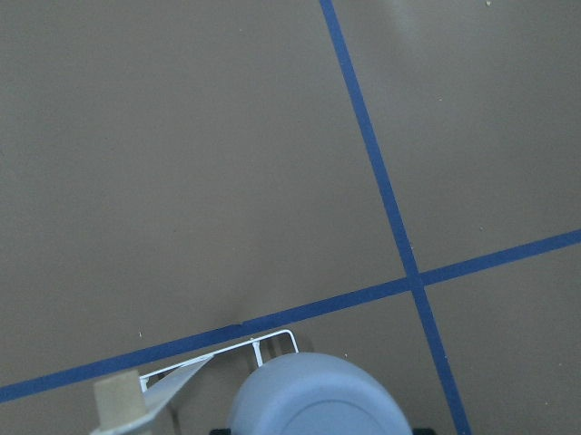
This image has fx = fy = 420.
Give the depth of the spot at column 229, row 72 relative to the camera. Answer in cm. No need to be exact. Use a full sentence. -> The distance from the camera to the spot at column 229, row 72 is 34 cm.
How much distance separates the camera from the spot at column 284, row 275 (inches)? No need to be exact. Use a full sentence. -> In camera coordinates, the spot at column 284, row 275 has a depth of 12 in.
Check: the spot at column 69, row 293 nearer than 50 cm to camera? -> yes
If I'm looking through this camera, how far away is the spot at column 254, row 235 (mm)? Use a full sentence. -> The spot at column 254, row 235 has a depth from the camera of 317 mm.
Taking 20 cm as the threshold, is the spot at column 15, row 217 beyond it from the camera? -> yes
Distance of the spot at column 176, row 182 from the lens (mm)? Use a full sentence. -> The spot at column 176, row 182 sits 322 mm from the camera.
